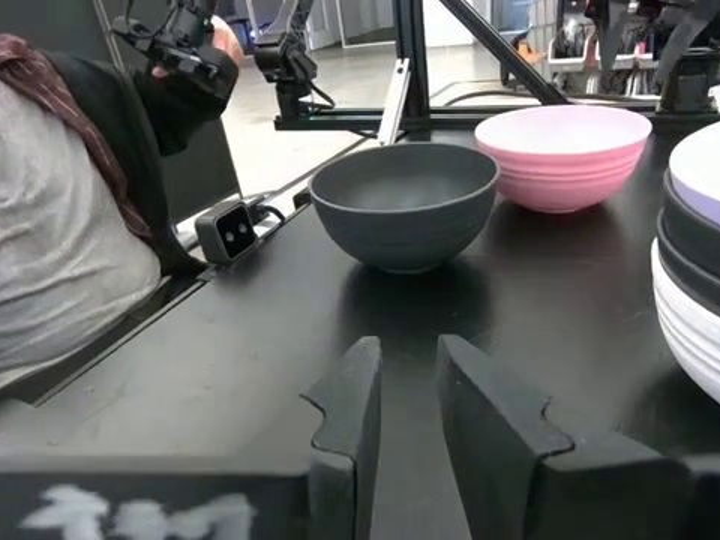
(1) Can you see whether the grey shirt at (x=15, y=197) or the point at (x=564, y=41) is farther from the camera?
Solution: the point at (x=564, y=41)
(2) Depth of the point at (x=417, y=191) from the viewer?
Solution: 0.444 metres
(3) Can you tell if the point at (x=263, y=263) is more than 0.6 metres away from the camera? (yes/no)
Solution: no
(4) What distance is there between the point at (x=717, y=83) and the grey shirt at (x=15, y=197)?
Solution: 0.785 metres
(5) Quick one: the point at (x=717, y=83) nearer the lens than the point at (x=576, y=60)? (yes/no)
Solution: yes
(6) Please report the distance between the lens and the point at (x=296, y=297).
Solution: 0.391 metres
